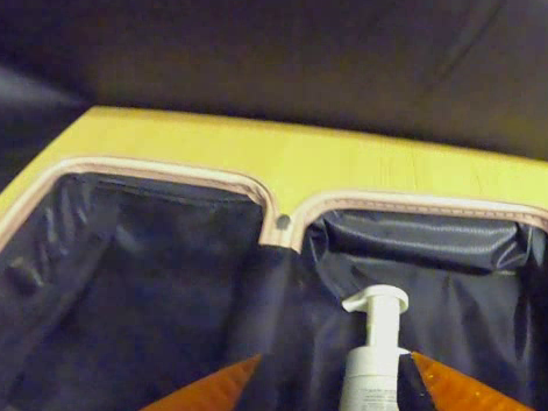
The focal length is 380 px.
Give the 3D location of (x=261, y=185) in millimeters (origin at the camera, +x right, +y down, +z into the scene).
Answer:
(-11, -18, 302)

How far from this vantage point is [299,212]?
279mm

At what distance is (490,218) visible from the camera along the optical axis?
266 mm

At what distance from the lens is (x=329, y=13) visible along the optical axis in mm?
275

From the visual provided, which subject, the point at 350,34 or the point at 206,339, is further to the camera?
the point at 350,34

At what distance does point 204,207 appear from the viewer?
311mm

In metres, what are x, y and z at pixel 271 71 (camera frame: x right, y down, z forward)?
(-0.007, -0.154, 0.365)

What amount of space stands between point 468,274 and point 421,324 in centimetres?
6.7

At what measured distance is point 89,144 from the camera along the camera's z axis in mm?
464

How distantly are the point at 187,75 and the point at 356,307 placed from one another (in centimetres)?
32.8

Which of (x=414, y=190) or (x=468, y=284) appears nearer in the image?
(x=468, y=284)

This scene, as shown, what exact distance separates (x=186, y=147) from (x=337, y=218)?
0.246m

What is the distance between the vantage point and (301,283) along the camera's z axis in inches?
9.99

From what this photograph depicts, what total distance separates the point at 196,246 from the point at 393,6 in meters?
0.265

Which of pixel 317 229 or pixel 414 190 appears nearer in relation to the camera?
pixel 317 229

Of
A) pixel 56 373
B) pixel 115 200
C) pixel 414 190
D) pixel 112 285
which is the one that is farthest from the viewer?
pixel 414 190

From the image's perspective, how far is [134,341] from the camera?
22.7cm

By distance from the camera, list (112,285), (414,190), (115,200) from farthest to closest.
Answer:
(414,190) → (115,200) → (112,285)

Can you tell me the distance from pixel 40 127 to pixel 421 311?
582 millimetres

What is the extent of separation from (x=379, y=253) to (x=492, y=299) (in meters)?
0.103

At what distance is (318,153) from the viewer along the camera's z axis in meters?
0.436

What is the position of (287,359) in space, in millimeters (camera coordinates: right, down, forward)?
(5, 104, 209)

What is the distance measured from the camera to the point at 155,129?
480 millimetres
